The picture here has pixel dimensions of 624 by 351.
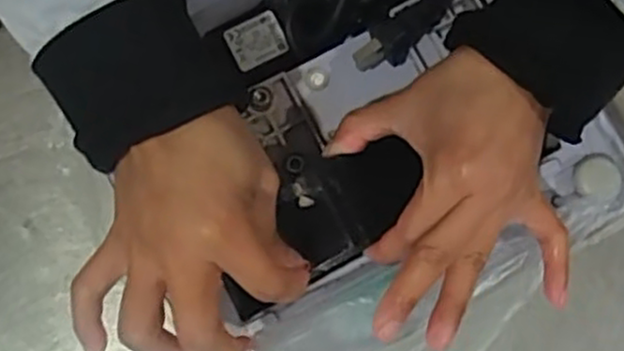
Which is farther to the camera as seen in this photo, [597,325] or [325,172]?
[597,325]

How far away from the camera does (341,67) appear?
397 millimetres

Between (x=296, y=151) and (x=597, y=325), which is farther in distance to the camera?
(x=597, y=325)

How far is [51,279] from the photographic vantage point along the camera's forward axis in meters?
0.50

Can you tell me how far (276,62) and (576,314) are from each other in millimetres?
258

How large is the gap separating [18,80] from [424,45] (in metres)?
0.29

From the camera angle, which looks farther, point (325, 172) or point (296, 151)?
point (296, 151)

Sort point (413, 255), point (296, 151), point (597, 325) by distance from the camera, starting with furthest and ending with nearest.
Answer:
point (597, 325)
point (296, 151)
point (413, 255)

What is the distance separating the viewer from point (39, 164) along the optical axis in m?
0.51

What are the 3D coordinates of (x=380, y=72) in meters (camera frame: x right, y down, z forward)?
(0.039, -0.057, 0.396)

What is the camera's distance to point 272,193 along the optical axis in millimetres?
328

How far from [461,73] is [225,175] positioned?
0.388 feet

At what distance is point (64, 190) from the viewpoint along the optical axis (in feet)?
1.65

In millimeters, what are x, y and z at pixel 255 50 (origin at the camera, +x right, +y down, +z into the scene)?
(-31, -71, 402)

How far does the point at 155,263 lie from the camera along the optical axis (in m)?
0.30

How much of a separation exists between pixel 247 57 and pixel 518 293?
19.2 cm

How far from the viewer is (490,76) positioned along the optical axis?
1.067 ft

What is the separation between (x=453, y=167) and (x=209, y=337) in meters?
0.12

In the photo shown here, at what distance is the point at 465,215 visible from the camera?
1.046ft

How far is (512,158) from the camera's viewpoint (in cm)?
32.1

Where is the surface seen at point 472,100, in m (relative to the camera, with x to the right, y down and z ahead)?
(0.073, -0.034, 0.321)

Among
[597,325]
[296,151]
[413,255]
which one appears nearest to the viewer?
[413,255]
